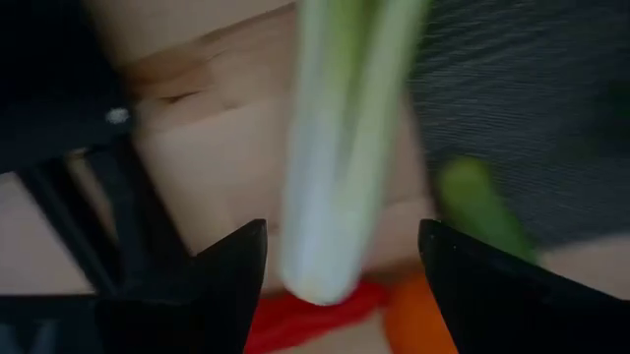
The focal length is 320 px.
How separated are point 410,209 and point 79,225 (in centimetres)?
23.3

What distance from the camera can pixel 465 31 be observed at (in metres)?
0.180

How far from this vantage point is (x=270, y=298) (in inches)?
9.96

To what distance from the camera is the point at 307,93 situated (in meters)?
0.175

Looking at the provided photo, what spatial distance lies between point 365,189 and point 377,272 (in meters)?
0.094

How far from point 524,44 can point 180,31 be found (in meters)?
0.200

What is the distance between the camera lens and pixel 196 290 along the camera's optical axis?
0.059 meters

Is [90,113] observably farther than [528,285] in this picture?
Yes

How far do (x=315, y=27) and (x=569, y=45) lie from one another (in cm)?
14.5

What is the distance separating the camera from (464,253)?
0.080 meters

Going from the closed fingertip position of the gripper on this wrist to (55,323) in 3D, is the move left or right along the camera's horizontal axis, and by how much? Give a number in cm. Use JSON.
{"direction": "left", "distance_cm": 3.9}

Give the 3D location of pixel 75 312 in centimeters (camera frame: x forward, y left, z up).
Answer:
(3.4, 2.6, -1.4)

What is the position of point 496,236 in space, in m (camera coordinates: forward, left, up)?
(0.192, -0.109, -0.034)

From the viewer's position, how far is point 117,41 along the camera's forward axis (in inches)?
7.57

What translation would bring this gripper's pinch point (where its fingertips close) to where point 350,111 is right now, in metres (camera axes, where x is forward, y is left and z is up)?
(0.058, -0.008, 0.055)

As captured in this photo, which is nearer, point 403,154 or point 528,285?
point 528,285

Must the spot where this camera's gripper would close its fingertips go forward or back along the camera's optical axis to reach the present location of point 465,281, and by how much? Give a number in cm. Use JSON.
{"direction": "back", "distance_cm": 3.0}

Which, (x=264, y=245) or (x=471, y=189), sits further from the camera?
(x=471, y=189)

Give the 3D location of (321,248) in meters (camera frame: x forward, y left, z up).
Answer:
(0.184, -0.002, -0.039)

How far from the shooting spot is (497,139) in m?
0.200

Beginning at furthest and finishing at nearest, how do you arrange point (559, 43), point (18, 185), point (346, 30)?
point (18, 185) → point (559, 43) → point (346, 30)

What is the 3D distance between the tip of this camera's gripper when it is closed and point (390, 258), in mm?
142

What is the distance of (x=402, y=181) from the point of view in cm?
21.5

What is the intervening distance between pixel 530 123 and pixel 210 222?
0.225 metres

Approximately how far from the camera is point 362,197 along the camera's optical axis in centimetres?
18.0

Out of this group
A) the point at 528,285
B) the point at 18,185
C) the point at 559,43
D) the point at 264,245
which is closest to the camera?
the point at 528,285

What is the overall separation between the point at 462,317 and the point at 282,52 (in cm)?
16.6
